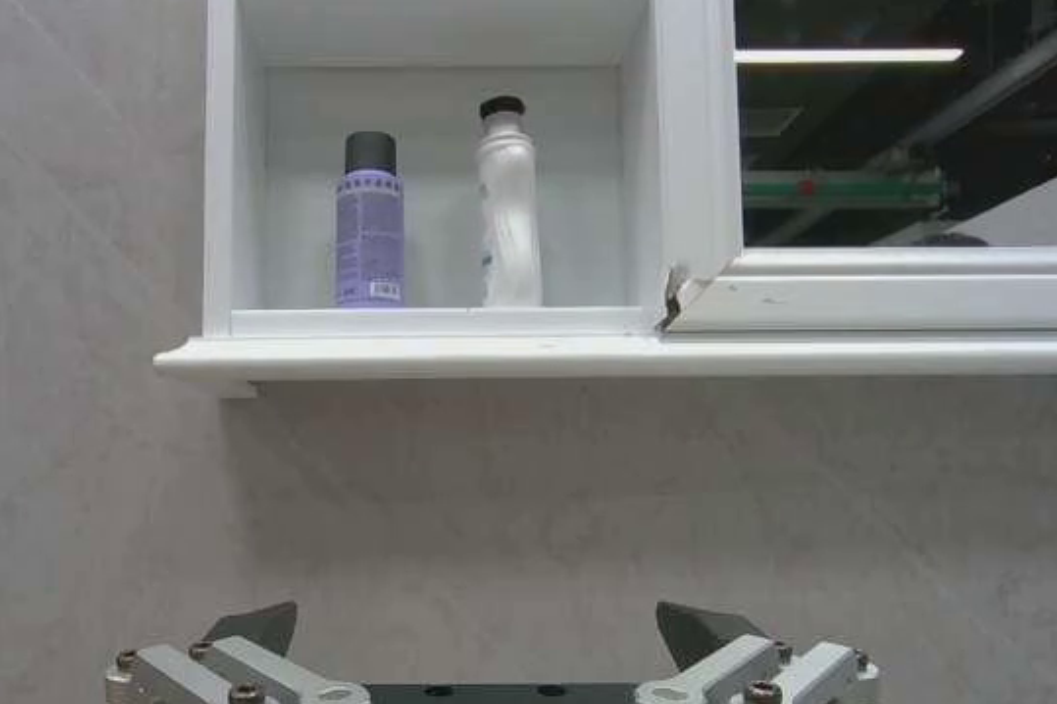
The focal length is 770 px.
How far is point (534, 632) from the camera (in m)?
0.554
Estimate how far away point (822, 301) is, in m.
0.451
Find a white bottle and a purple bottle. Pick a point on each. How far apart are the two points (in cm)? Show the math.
White bottle: at (508, 210), depth ≈ 49.8 cm
Purple bottle: at (369, 222), depth ≈ 48.6 cm
Offset in the image plane ≈ 9.0 cm
Depth offset = 49.8 - 48.6 = 1.2 cm
Straight-line distance = √(offset in the image plane² + depth offset²) = √(9.0² + 1.2²) = 9.1 cm
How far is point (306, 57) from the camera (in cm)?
56.3
